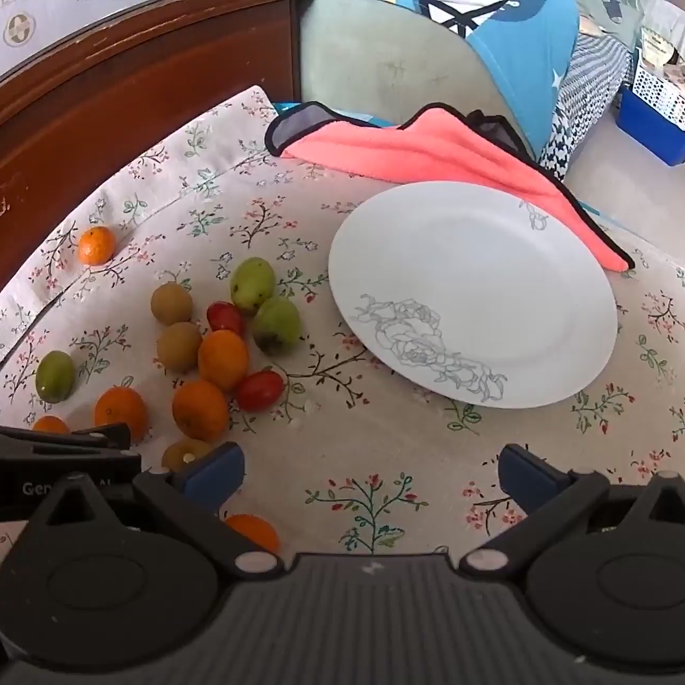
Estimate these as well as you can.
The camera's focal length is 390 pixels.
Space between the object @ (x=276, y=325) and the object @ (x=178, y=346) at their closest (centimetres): 3.2
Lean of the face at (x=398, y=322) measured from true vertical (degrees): 69
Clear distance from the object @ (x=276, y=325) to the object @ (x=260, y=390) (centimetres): 1.4
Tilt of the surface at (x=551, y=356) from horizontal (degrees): 18
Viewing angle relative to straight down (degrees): 33
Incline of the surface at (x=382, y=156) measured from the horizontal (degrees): 56
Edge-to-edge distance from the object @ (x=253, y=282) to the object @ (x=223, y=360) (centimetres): 2.6
